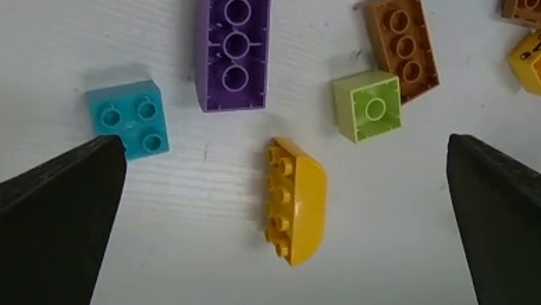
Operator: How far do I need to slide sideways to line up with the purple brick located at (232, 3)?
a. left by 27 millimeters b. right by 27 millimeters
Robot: a.
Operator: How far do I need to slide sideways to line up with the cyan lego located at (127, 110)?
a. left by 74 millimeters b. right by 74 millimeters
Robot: a.
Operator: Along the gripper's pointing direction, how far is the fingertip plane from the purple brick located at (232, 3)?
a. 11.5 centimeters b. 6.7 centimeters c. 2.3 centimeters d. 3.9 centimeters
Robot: a.
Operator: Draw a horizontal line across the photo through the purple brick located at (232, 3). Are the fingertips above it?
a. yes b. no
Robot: b.
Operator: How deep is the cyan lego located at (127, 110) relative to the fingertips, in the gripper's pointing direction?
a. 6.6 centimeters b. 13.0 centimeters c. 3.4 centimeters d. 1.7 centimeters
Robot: a.
